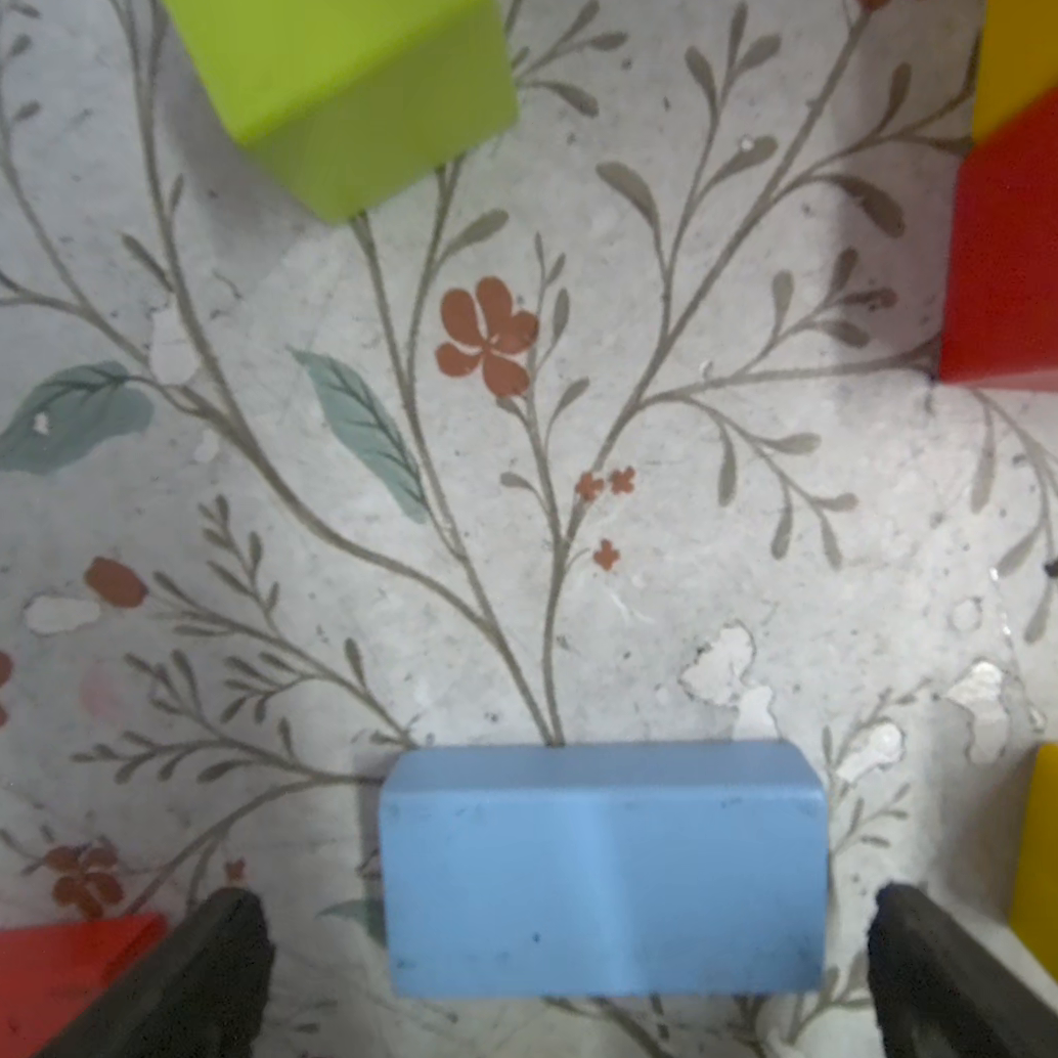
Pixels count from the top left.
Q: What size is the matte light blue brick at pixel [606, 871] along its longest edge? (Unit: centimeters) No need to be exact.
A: 6 cm.
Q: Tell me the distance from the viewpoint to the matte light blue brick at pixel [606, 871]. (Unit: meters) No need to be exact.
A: 0.10 m.
